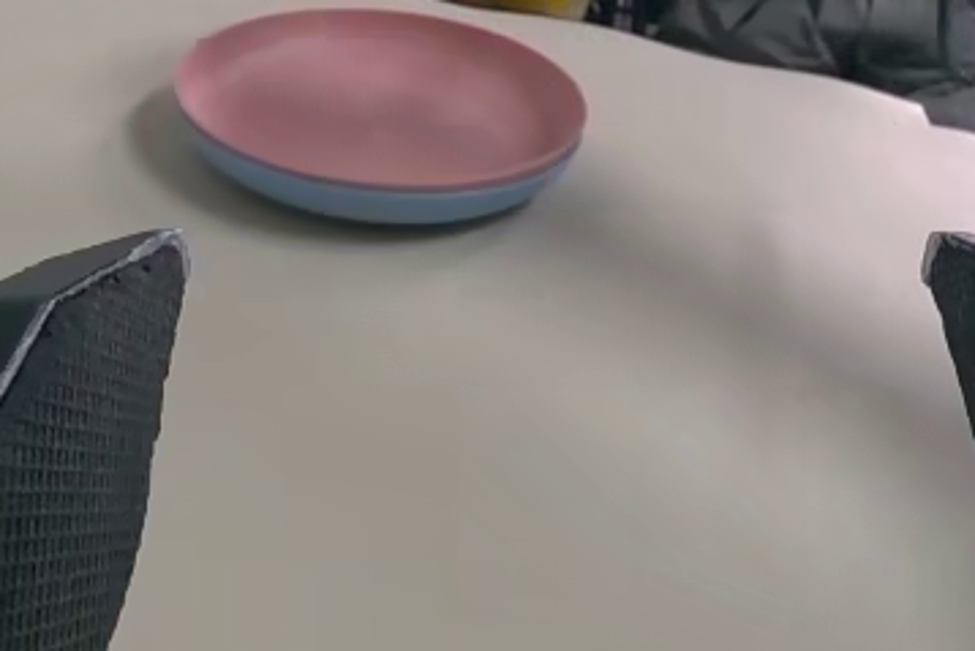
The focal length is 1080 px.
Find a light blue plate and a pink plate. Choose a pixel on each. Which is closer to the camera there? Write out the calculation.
Light blue plate: at (309, 194), depth ≈ 43.7 cm
Pink plate: at (369, 99), depth ≈ 55.4 cm
Compare the depths: 43.7 < 55.4
Answer: light blue plate
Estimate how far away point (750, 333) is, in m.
0.42
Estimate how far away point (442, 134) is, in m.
0.53
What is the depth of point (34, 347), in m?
0.07
